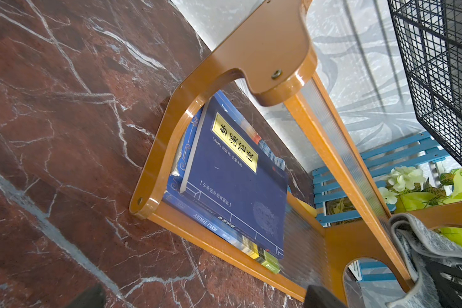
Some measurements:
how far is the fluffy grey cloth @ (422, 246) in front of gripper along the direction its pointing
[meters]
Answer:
About 0.184 m.
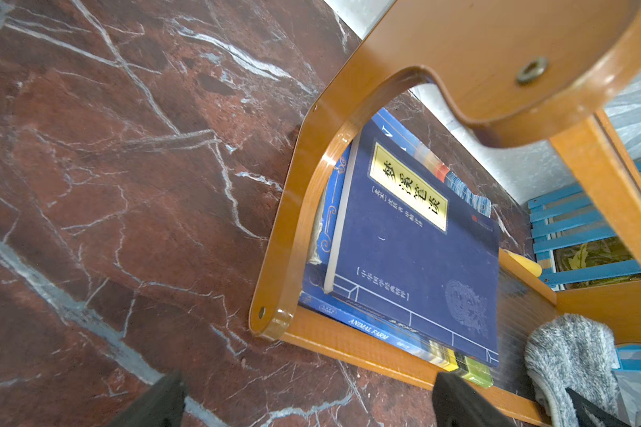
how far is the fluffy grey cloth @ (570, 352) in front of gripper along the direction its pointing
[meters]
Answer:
About 0.151 m.
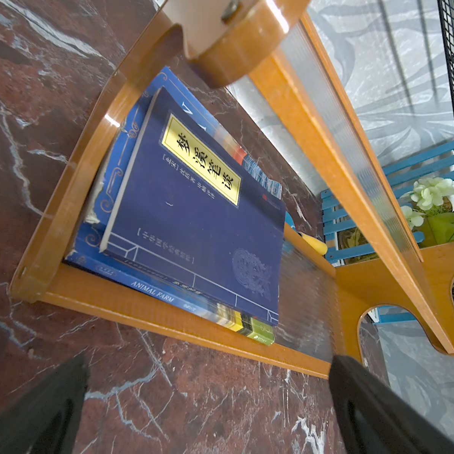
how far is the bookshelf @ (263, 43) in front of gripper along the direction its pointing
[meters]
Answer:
About 0.014 m.
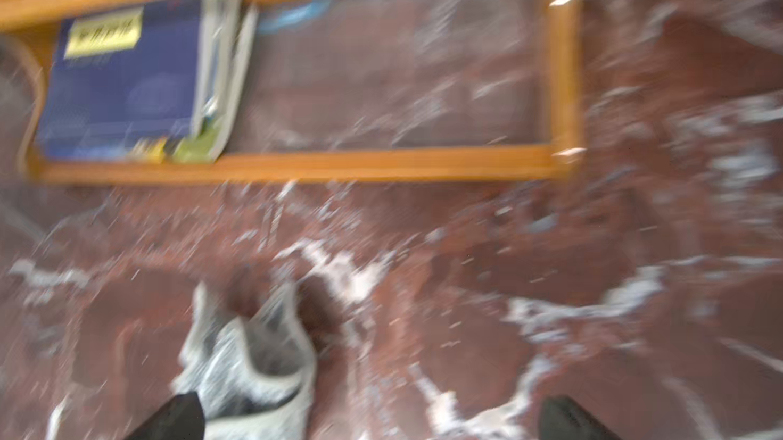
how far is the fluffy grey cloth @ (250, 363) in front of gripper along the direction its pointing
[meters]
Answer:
About 0.087 m.
